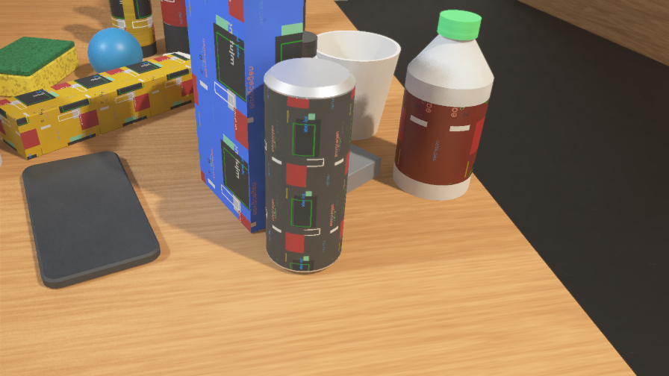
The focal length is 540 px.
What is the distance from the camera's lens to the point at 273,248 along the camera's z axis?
1.184 feet

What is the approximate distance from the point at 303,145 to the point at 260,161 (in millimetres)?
70

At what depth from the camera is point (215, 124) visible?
1.288 ft

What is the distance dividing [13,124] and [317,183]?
28.8 centimetres

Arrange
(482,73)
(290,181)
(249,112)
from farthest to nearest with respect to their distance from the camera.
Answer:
(482,73) > (249,112) > (290,181)

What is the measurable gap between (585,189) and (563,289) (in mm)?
1587

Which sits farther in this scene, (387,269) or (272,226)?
(387,269)

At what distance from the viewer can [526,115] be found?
226.5 centimetres

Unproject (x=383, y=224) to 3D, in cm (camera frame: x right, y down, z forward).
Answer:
(3.8, 2.8, 41.7)

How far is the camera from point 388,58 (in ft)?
1.572

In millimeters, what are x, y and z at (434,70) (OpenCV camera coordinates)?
(73, -86, 399)

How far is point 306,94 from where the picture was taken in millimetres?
292

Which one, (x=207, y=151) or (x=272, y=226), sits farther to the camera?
(x=207, y=151)

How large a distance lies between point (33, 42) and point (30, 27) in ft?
0.542

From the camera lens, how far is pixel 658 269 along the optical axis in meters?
1.481

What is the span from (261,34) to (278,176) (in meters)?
0.085

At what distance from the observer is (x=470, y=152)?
0.432 meters

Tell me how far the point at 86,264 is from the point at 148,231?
4.7cm

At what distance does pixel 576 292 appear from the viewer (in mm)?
1388

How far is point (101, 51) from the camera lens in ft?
1.878

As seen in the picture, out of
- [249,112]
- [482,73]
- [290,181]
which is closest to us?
[290,181]

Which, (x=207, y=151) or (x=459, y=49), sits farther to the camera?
(x=207, y=151)

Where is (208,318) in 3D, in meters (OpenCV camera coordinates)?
(-0.076, 0.079, 0.328)
